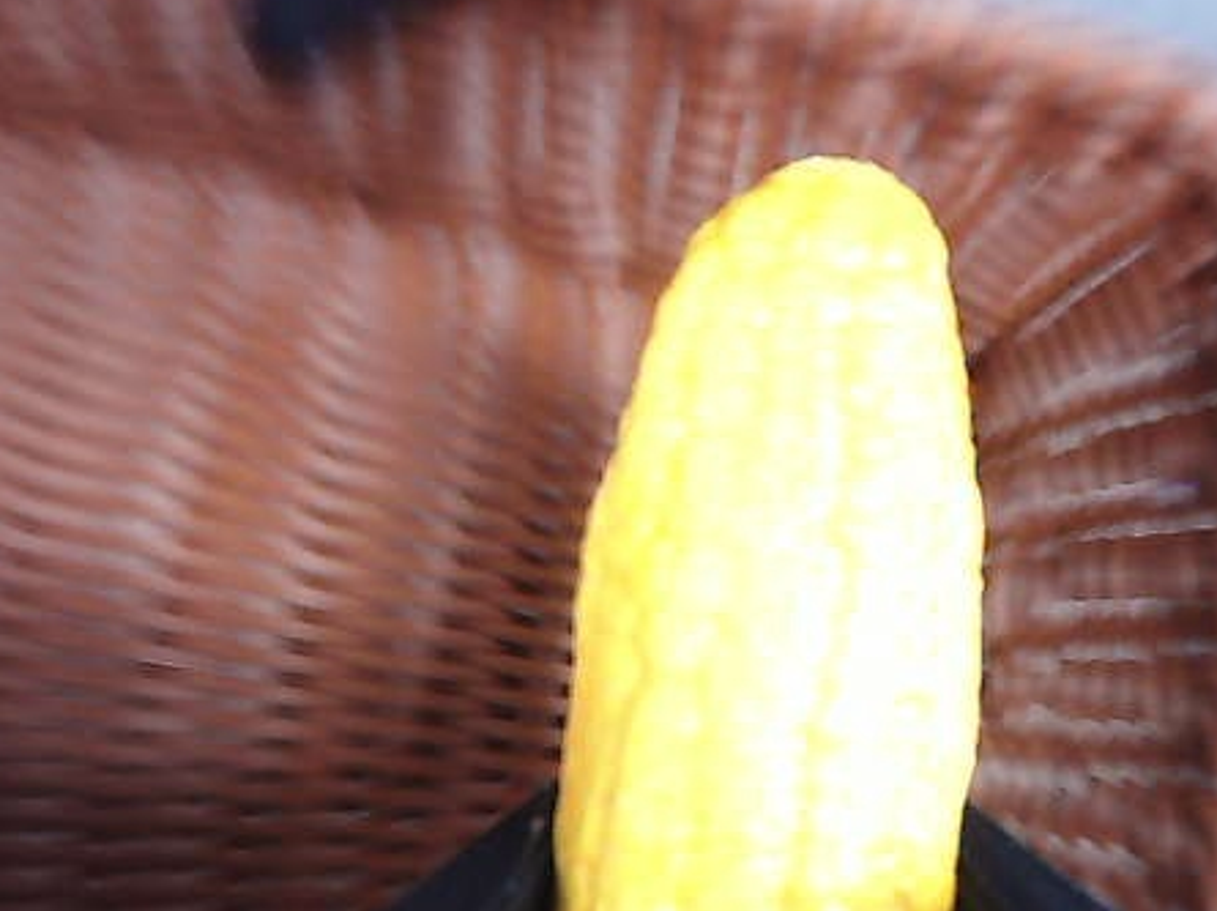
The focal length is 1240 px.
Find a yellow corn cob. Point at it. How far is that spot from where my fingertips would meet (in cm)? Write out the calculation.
Where the fingertips would meet: pixel (738, 822), depth ≈ 13.3 cm
Yellow corn cob: pixel (775, 737), depth ≈ 9.9 cm
Forward = object depth − fingertip depth = 9.9 − 13.3 = -3.4 cm
Right of the fingertips ≈ 0.3 cm
Down from the fingertips ≈ -1.4 cm
Distance = √(forward² + right² + down²) = √((-3.4)² + 0.3² + (-1.4)²) = 3.7 cm
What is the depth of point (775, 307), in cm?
11.0
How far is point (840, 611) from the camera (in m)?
0.101
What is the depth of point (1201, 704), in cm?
18.7
